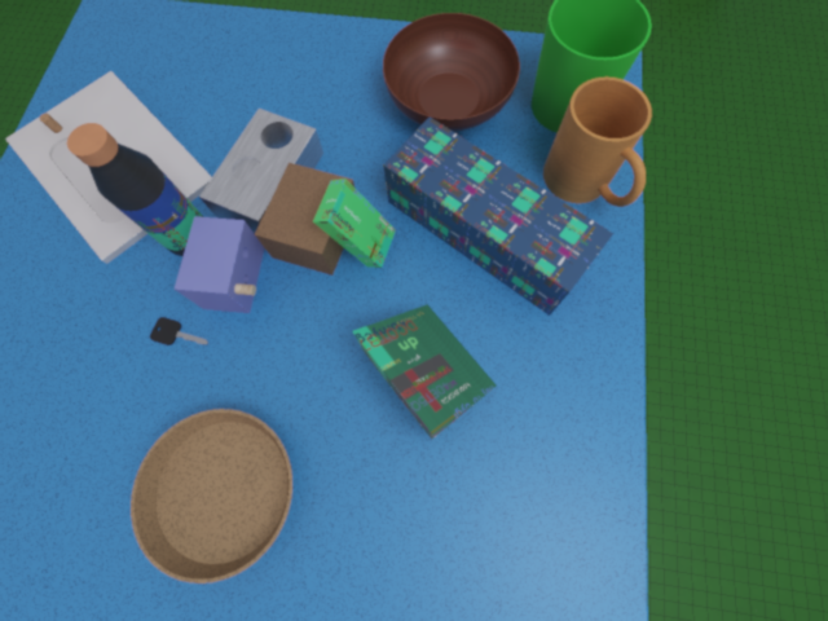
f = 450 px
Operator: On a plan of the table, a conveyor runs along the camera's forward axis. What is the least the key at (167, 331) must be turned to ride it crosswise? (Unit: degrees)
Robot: 16
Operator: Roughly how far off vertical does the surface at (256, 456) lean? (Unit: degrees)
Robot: 90
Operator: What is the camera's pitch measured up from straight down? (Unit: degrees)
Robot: 18
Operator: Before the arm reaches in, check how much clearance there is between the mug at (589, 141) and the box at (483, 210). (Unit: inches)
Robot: 2
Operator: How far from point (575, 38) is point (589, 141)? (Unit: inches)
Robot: 7
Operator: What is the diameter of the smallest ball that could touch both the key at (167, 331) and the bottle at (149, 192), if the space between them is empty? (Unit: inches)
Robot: 3
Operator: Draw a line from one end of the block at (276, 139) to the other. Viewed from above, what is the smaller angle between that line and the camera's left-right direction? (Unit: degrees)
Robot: 66
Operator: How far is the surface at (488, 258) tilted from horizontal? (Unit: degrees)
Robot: 90
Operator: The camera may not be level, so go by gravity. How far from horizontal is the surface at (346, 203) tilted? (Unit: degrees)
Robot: 59
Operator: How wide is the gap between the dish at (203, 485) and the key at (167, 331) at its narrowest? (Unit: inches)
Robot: 3
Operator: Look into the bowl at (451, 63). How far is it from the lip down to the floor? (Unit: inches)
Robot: 2
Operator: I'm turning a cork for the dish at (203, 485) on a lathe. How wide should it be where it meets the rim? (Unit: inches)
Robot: 5
